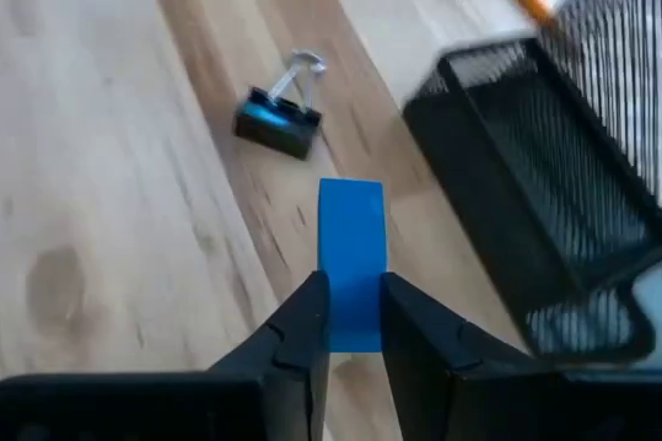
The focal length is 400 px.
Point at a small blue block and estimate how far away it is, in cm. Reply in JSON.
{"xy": [351, 232], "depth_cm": 11.0}
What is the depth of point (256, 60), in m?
0.179
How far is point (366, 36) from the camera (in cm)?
20.0
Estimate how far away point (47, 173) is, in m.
0.140
